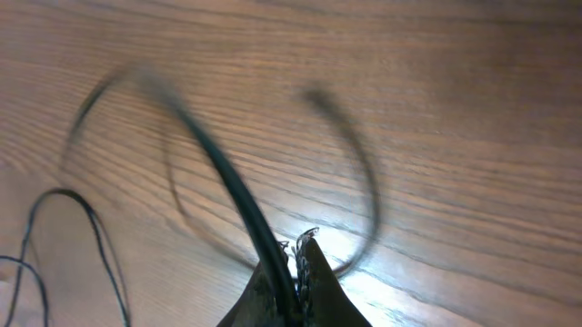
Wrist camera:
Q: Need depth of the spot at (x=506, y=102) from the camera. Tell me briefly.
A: 0.166 meters from the camera.
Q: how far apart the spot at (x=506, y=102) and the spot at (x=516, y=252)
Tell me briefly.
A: The distance is about 0.087 meters.
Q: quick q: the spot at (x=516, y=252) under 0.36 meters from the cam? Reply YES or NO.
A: YES
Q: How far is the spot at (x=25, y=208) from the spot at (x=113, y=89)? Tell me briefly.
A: Straight line: 0.239 meters.
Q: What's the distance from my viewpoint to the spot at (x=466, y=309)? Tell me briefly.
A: About 0.183 meters.
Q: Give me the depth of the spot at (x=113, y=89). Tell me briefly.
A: I'd estimate 0.303 meters.
